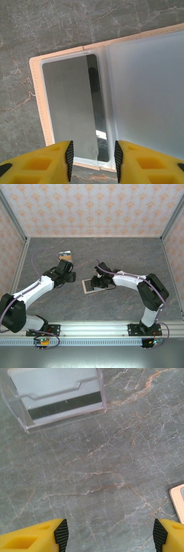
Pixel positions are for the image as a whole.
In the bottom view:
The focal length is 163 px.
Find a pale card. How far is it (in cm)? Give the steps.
Pixel: (54, 385)
Edge pixels: (22, 396), (98, 380)
Size in pixels = √((98 − 22)² + (396 − 380)²) = 78 px
Actual size ≈ 8.2 cm
Distance from the camera = focal length × actual size / size in pixels = 163 × 8.2 / 78 = 17.1 cm
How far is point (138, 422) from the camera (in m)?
0.210
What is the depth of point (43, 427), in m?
0.203
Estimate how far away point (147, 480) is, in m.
0.199
